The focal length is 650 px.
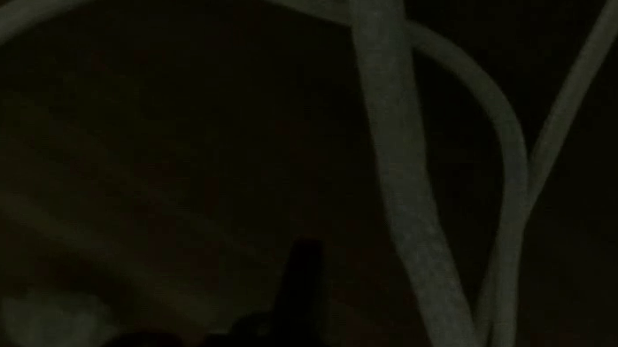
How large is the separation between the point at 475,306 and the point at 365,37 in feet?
0.279

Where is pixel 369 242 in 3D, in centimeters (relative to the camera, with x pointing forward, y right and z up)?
(18.3, 1.7, -1.9)

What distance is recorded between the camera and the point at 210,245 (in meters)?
0.186

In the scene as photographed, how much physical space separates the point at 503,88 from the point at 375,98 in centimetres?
3.7

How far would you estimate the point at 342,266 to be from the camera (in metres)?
0.186

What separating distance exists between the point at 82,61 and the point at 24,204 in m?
0.043

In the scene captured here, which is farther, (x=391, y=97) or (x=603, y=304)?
(x=603, y=304)

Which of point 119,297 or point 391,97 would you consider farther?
point 119,297

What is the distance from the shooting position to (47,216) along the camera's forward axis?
185 mm

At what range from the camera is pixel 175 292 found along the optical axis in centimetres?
19.0

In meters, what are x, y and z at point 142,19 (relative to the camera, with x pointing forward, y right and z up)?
(0.169, -0.042, 0.039)

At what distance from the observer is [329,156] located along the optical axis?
0.580 feet

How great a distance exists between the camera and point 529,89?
16.9cm

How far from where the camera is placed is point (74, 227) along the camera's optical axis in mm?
186

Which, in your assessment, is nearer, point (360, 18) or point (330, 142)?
point (360, 18)

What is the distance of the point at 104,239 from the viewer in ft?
0.612

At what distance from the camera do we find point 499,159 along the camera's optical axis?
17.5 centimetres

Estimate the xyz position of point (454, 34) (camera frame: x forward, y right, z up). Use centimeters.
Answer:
(16.6, 3.8, 3.6)

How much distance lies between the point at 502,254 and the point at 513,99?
0.044 metres

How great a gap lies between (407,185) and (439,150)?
0.65 inches

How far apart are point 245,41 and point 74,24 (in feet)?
0.139
